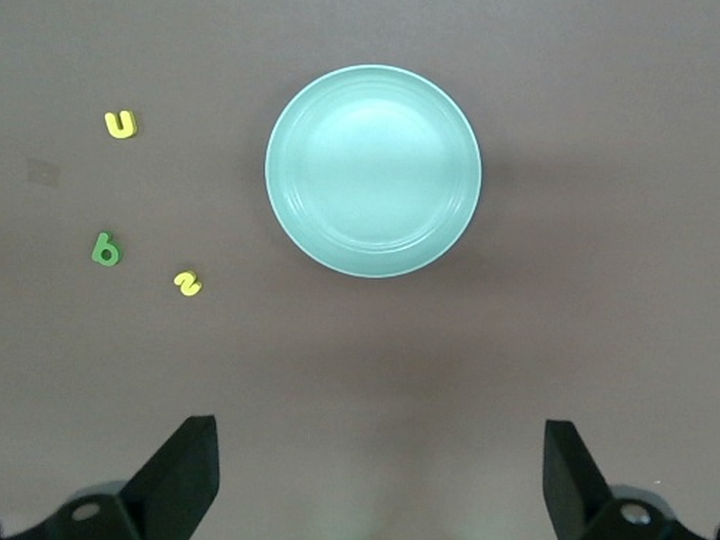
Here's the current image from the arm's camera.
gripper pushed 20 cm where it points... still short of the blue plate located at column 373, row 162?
yes
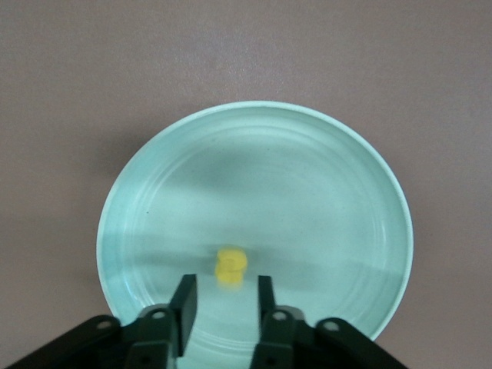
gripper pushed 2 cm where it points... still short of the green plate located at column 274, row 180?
yes
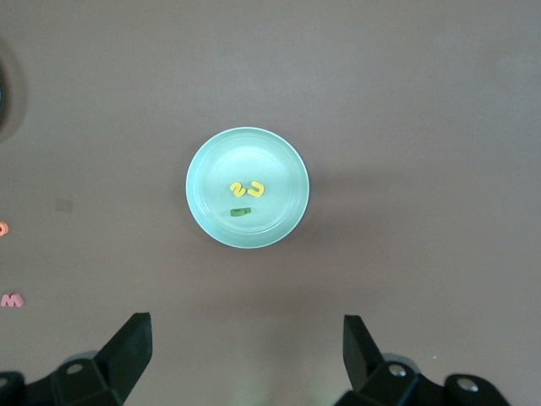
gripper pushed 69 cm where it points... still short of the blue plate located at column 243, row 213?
no
